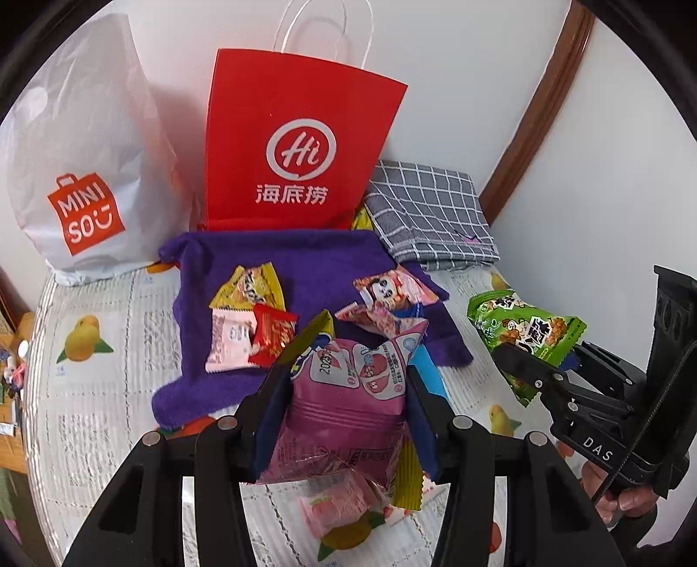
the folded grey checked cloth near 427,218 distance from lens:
460 mm
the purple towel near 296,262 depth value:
374 mm
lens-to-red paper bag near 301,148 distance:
276 mm
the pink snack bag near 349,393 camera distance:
100 mm
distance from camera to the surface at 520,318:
142 mm
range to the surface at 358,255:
414 mm
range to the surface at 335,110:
247 mm
